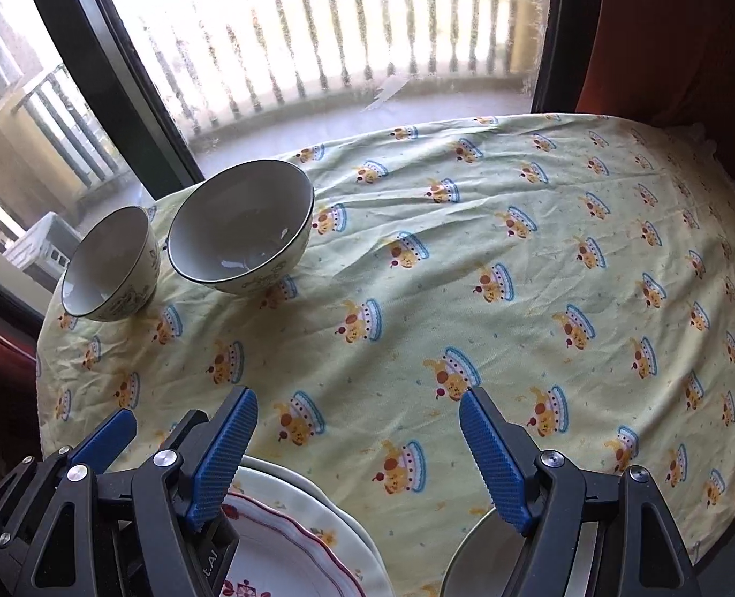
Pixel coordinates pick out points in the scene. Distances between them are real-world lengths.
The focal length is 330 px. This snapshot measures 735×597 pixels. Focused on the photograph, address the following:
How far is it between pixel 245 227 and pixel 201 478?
243mm

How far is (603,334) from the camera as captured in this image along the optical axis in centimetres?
23.1

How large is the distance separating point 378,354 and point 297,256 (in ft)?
0.307

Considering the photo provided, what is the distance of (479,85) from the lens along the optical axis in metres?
0.513

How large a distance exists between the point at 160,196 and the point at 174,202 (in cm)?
19.5

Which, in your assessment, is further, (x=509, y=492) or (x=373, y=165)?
(x=373, y=165)

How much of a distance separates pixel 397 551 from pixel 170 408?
212mm

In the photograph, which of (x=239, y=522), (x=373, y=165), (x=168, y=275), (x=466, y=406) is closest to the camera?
(x=466, y=406)

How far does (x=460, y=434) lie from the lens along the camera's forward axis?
0.211 metres

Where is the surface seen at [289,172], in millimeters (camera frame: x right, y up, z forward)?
(-64, 105, 254)

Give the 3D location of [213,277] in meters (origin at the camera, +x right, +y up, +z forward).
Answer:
(-0.123, 0.017, 0.244)

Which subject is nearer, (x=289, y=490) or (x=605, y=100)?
(x=289, y=490)

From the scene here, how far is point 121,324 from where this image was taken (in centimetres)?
27.7

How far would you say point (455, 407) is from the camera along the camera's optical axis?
219mm

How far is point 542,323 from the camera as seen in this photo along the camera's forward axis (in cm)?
24.2

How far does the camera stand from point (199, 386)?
0.794 ft

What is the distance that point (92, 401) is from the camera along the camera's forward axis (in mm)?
237
